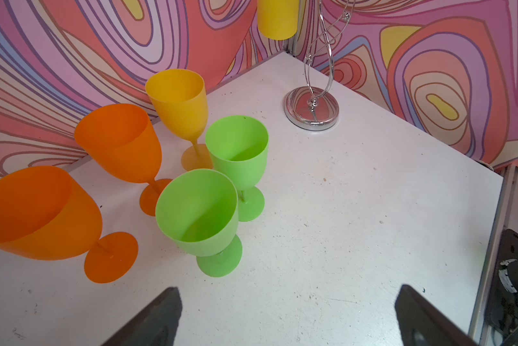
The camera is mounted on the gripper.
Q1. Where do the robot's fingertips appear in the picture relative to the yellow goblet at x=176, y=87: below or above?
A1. Below

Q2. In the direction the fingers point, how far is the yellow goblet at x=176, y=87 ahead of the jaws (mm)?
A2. 329

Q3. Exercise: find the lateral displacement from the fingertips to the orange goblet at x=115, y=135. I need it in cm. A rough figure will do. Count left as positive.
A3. 24

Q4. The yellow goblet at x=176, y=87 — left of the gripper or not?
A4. Yes

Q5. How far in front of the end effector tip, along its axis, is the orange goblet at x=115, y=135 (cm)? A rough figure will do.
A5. 25

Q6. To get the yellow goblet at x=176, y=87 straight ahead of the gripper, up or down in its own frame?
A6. up

